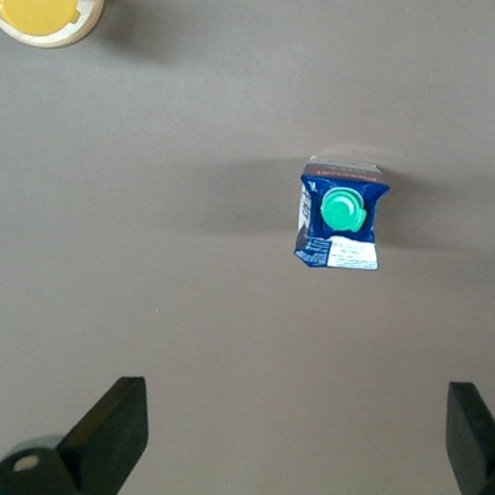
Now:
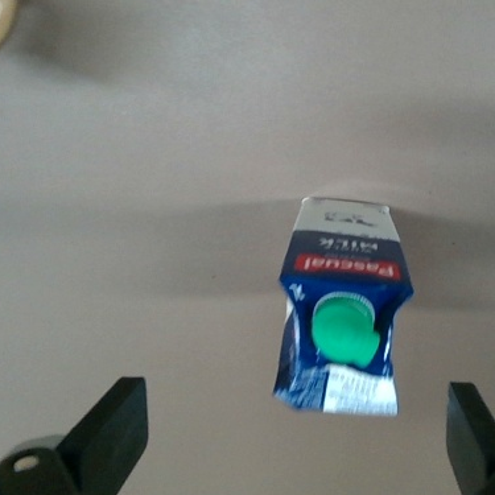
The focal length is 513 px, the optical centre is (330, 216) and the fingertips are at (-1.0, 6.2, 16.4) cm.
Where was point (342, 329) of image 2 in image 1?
[341, 209]
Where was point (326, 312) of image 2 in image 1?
[331, 199]
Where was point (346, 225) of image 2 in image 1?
[344, 164]
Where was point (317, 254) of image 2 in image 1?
[325, 170]
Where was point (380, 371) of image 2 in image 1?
[366, 238]
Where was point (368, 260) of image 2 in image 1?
[360, 174]
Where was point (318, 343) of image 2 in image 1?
[325, 218]
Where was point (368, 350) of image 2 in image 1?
[358, 221]
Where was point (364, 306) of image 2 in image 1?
[357, 197]
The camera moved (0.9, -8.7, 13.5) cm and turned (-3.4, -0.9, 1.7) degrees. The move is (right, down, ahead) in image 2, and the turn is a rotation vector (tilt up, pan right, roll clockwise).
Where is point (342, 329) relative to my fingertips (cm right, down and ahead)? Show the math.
In image 1: (341, 209)
Lens distortion: small
Without the rotation = (341, 209) rotated by (3.4, 0.9, -1.7) degrees = (348, 178)
Parallax in y = 178 - 329 = -151 px
Pixels from centre = 178 - 216 = -38 px
Depth = (focal length * move down - pixels from centre * move ahead) / parallax = (513 * (-8.7) - (-38) * 13.5) / (-151) = (-4463.1 - (-513)) / (-151) = -3950.1 / (-151) = 26.2 cm
Right of the camera = (x - centre x) * depth / focal length = (342 - 330) * 26.2 / 513 = 0.6 cm
Down from the camera = (y - centre y) * depth / focal length = (329 - 216) * 26.2 / 513 = 5.8 cm
From the fingertips = (right, down, depth) - fingertips = (0.6, 5.8, 26.2) - (-1.0, 6.2, 16.4) = (1.6, -0.4, 9.8) cm
Between the fingers? no
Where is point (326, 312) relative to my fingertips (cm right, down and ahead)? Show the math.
In image 1: (331, 199)
Lens distortion: small
Without the rotation = (331, 199) rotated by (3.4, 0.9, -1.7) degrees = (338, 168)
Parallax in y = 168 - 312 = -144 px
Pixels from centre = 168 - 216 = -48 px
Depth = (focal length * move down - pixels from centre * move ahead) / parallax = (513 * (-8.7) - (-48) * 13.5) / (-144) = (-4463.1 - (-648)) / (-144) = -3815.1 / (-144) = 26.5 cm
Right of the camera = (x - centre x) * depth / focal length = (326 - 330) * 26.5 / 513 = -0.2 cm
Down from the camera = (y - centre y) * depth / focal length = (312 - 216) * 26.5 / 513 = 5.0 cm
From the fingertips = (right, down, depth) - fingertips = (-0.2, 5.0, 26.5) - (-1.0, 6.2, 16.4) = (0.8, -1.2, 10.1) cm
Between the fingers? no
